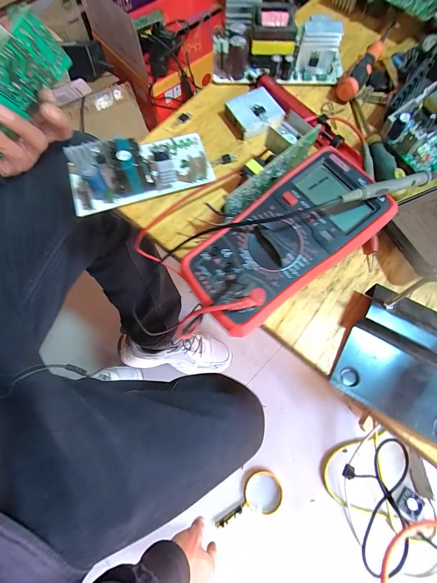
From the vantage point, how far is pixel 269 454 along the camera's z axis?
0.70 meters

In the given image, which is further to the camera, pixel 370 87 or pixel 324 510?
pixel 324 510

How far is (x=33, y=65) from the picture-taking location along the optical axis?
0.27m

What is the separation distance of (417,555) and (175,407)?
721mm

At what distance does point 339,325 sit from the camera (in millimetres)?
264

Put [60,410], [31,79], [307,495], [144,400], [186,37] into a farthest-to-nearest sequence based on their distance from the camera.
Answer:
[186,37] > [307,495] > [144,400] > [60,410] > [31,79]

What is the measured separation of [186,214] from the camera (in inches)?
11.79

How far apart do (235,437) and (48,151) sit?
0.43 meters

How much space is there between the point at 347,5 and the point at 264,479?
905 mm

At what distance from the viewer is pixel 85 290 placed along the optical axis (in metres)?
0.81

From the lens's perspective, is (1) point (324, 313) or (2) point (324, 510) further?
(2) point (324, 510)

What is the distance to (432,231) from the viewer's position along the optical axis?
261 millimetres

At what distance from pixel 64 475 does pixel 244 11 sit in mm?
588

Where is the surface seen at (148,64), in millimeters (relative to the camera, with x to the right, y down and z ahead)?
(-178, -576, 716)

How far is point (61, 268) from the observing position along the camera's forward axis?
0.40 m

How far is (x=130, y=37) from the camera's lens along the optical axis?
0.65 m

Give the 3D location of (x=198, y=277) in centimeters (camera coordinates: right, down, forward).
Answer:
(-1.7, -1.2, 23.9)

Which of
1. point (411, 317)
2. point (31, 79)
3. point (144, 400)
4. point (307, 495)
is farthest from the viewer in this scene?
point (307, 495)

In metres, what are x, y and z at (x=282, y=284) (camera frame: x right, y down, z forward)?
(0.053, -0.006, 0.233)

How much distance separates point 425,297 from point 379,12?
1.396ft

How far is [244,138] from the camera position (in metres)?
0.33

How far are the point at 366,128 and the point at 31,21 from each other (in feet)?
1.16
